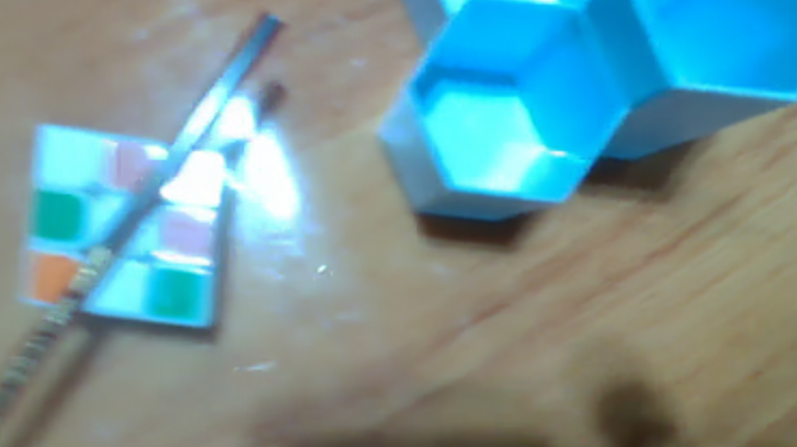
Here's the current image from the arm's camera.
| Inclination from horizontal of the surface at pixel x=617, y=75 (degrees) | 89 |
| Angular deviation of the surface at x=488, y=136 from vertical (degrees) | 89 |
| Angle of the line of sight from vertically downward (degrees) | 9 |
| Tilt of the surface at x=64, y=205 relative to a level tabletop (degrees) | 1 |
